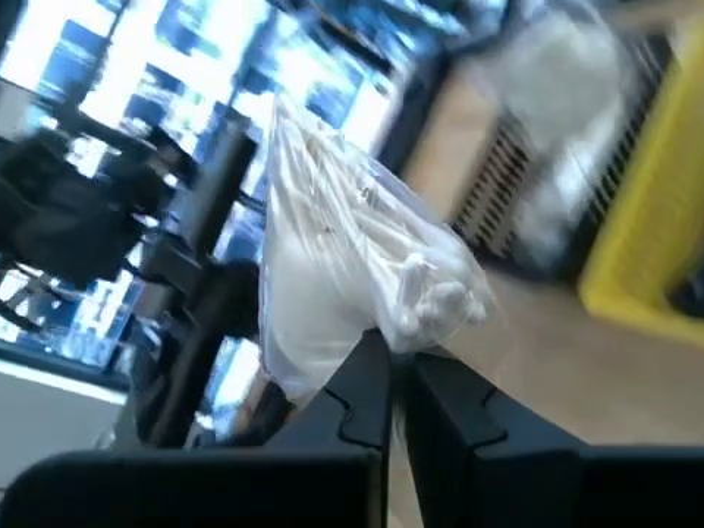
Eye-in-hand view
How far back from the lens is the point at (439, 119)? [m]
Its depth is about 0.548 metres.
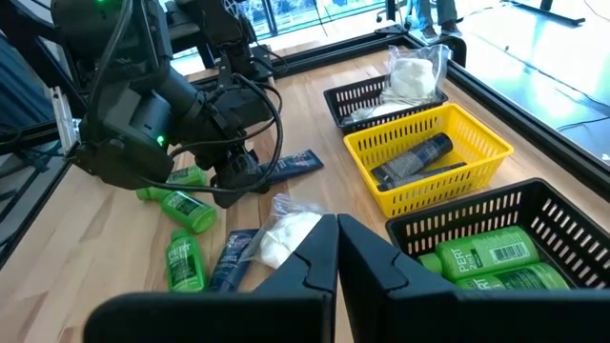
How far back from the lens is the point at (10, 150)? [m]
Its depth is about 0.696 metres.
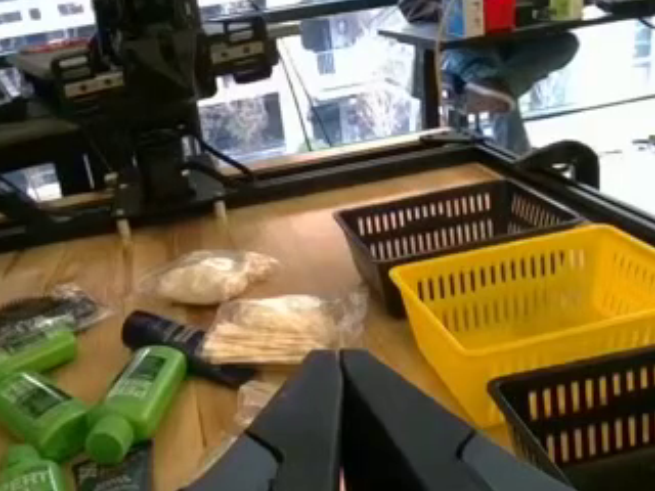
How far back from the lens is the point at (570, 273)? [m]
Its depth is about 0.447 metres.
